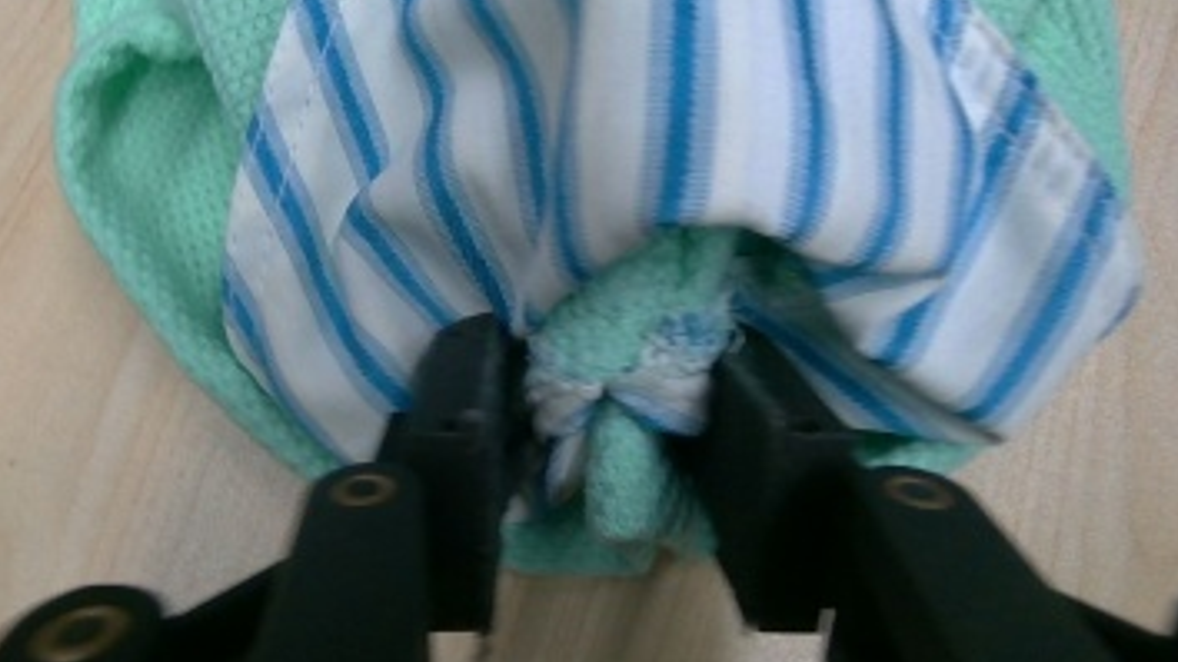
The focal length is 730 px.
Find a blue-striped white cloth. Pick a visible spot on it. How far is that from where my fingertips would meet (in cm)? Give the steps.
Where the fingertips would meet: pixel (594, 377), depth ≈ 11.4 cm
Blue-striped white cloth: pixel (550, 91), depth ≈ 7.6 cm
Forward = object depth - fingertip depth = 7.6 - 11.4 = -3.8 cm
Right of the fingertips ≈ -0.8 cm
Down from the fingertips ≈ -3.3 cm
Total distance = sqrt(forward^2 + right^2 + down^2) = sqrt((-3.8)^2 + (-0.8)^2 + (-3.3)^2) = 5.1 cm
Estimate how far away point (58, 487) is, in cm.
11.4
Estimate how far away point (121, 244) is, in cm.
11.5
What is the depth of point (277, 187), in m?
0.09
